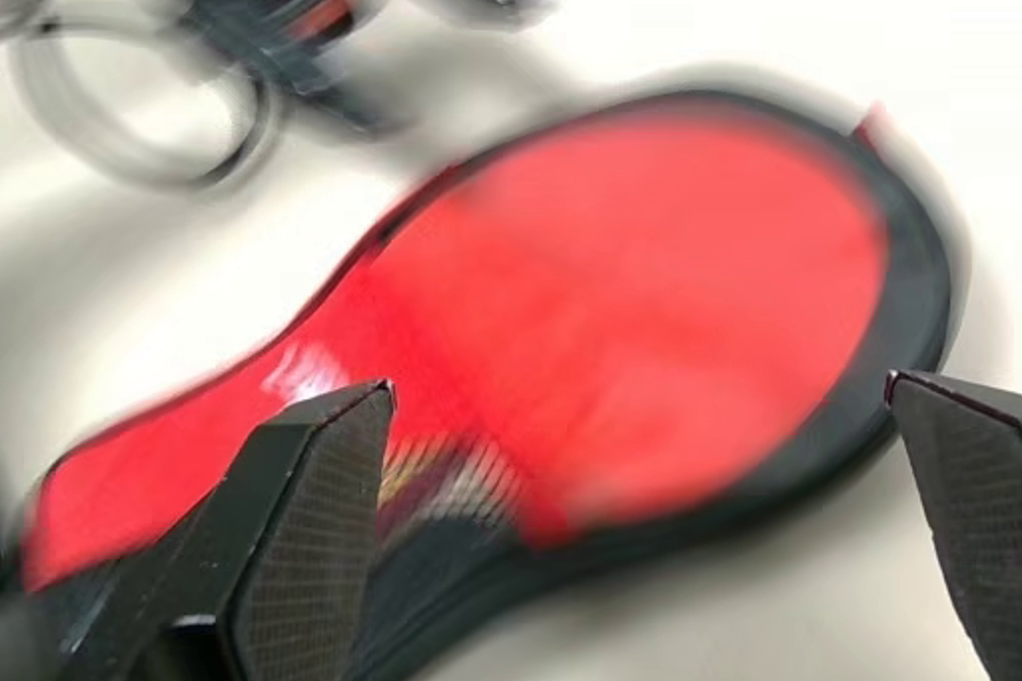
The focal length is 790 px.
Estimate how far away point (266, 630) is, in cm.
6.5
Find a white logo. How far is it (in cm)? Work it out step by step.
Pixel: (308, 370)
Edge pixels: (262, 384), (336, 360)
Span in pixels = sqrt((336 - 262)^2 + (384 - 360)^2) = 78 px
Physical span: about 2.3 cm
Distance = focal length * physical span / span in pixels = 790 * 2.3 / 78 = 23.3 cm
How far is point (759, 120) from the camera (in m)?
0.238
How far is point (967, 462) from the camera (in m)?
0.086
